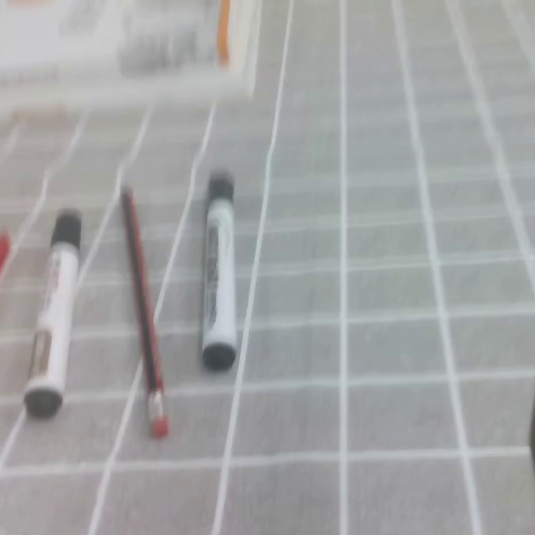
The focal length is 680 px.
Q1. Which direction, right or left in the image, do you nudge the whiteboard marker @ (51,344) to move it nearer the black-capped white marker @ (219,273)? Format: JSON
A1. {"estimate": "right"}

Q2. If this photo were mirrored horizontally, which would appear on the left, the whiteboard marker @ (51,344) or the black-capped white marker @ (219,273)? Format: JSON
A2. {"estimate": "the black-capped white marker"}

